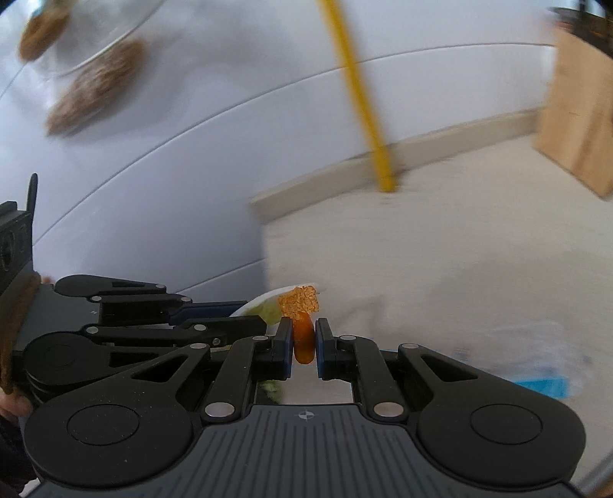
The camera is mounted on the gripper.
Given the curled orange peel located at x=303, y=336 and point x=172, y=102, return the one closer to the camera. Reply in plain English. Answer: Pretty sure it's the curled orange peel located at x=303, y=336.
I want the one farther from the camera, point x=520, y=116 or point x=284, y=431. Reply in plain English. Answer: Point x=520, y=116 is further.
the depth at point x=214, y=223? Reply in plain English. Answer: I'd estimate 42.5 centimetres.
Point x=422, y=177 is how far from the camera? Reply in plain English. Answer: About 37.1 centimetres.
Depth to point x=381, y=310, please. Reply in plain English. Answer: Roughly 26.5 centimetres.
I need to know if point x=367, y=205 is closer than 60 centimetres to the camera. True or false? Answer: true
